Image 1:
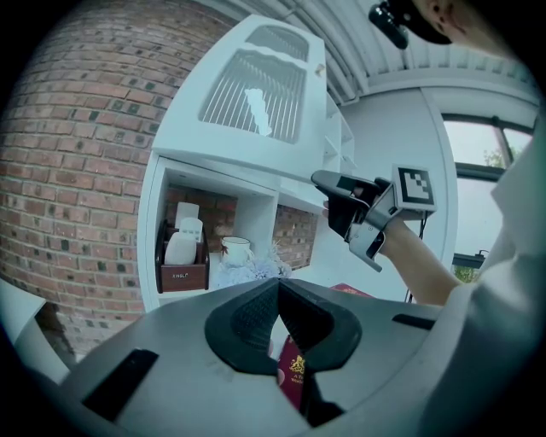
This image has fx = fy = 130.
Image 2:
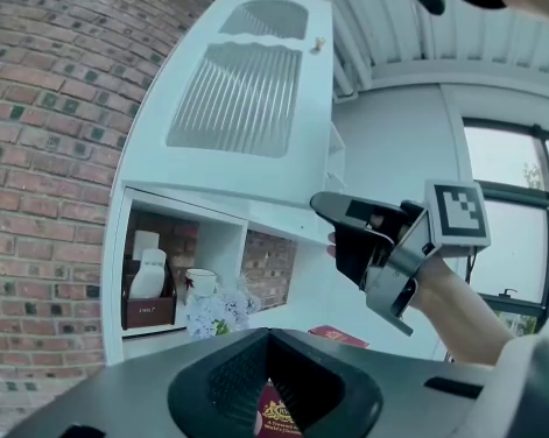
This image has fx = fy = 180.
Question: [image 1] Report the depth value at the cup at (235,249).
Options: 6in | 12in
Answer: 12in

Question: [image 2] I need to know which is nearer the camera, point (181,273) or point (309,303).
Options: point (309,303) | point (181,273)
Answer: point (181,273)

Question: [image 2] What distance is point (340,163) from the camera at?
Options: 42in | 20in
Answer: 42in

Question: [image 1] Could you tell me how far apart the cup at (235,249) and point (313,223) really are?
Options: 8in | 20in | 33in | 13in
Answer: 33in

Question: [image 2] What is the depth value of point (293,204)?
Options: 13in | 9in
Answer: 9in

